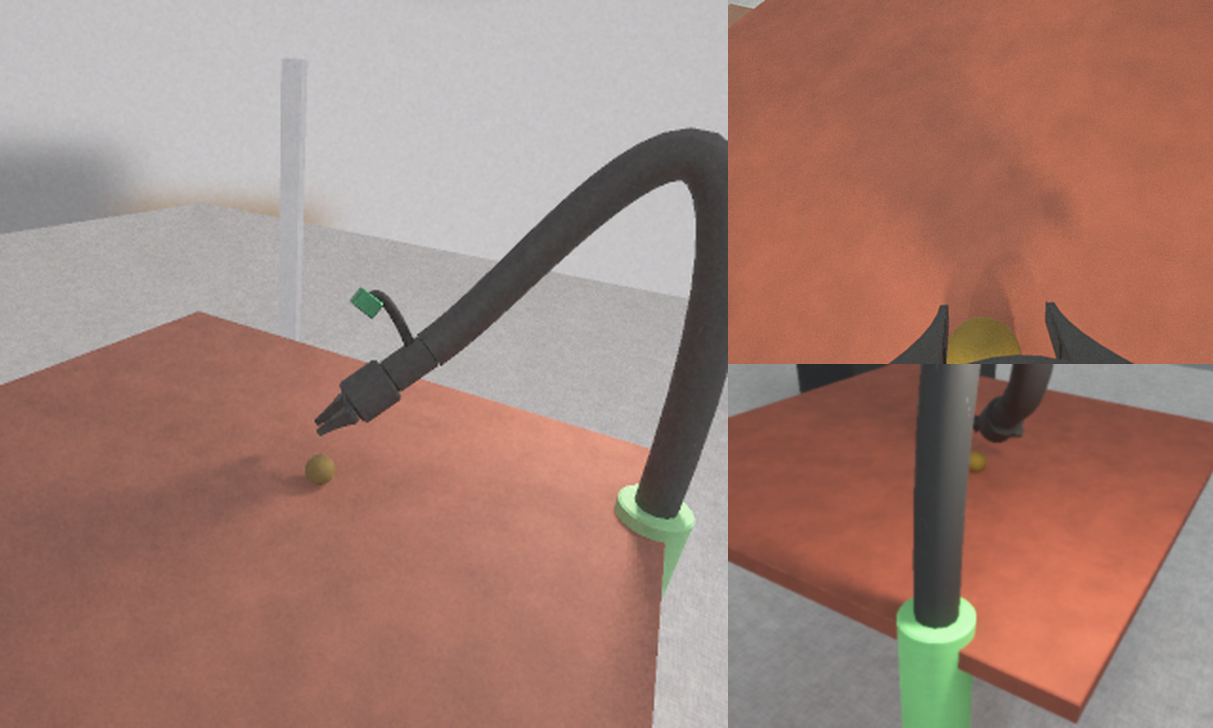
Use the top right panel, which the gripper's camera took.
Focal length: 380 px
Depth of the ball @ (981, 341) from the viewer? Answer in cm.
Roughly 17.8 centimetres
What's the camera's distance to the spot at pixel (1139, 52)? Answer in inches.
Roughly 12.4 inches
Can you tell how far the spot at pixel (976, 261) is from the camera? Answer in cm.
Roughly 24.5 centimetres
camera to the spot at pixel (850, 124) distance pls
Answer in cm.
Roughly 35.8 centimetres
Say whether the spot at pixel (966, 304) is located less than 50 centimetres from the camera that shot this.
Yep
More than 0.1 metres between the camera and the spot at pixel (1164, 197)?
Yep
